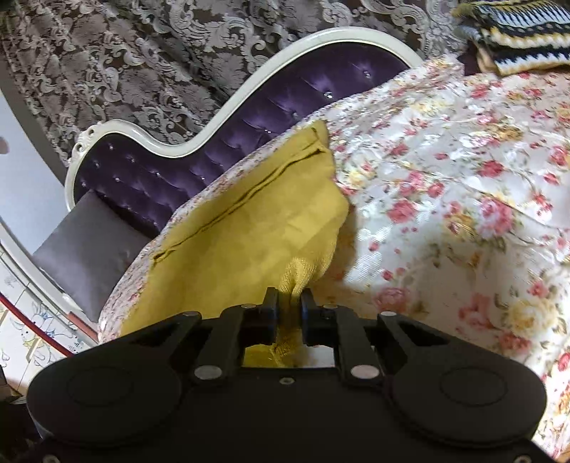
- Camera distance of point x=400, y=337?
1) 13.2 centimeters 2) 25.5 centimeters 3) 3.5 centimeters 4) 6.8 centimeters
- 4
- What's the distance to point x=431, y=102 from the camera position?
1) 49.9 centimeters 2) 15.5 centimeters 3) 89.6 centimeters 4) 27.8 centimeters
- 4
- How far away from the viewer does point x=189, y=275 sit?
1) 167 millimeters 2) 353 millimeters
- 2
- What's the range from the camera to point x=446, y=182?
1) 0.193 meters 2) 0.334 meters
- 1
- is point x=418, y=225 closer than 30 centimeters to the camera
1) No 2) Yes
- 2
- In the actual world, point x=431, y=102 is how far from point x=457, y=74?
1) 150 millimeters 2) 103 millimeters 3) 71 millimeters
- 1
